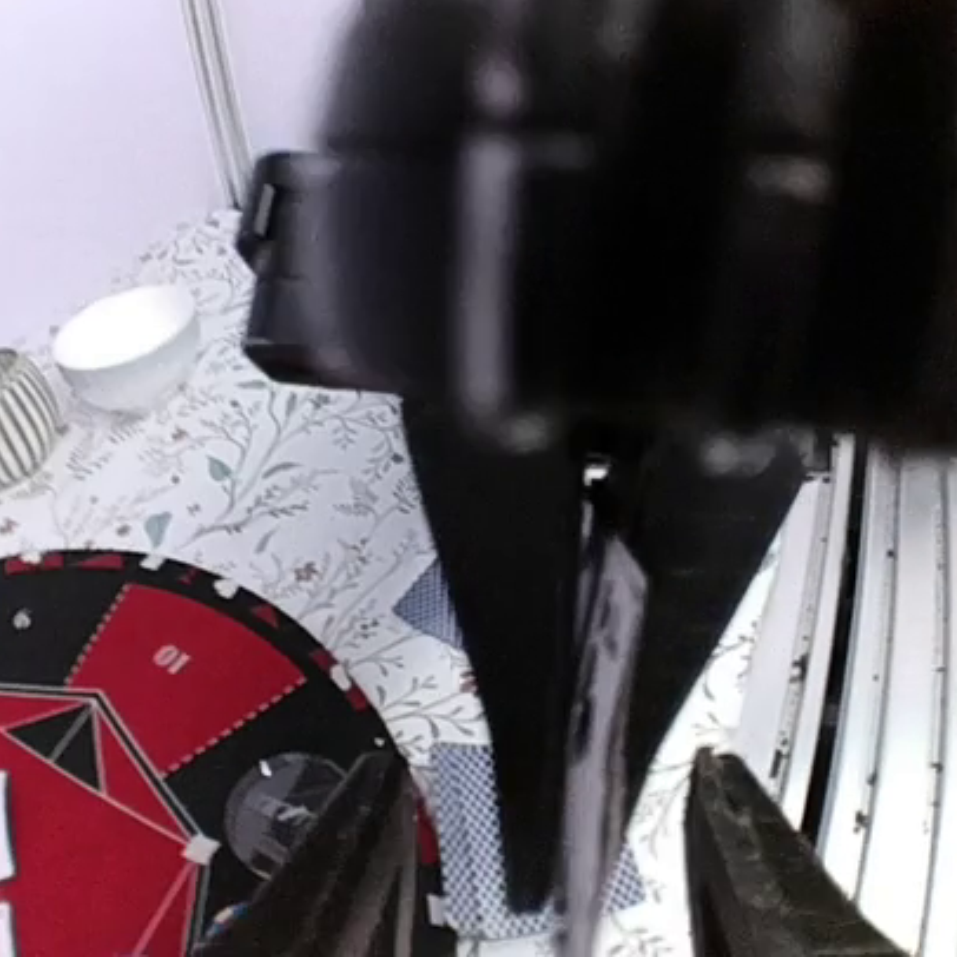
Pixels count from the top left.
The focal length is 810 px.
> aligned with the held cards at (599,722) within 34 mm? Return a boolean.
true
